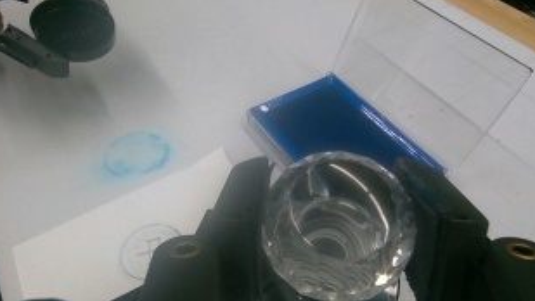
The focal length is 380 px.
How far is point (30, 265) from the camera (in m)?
0.230
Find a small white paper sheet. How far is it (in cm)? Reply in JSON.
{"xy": [83, 262], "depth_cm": 23.3}
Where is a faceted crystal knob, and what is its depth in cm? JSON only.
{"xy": [338, 217], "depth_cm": 9.2}
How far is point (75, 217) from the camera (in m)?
0.252
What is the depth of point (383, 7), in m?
0.285
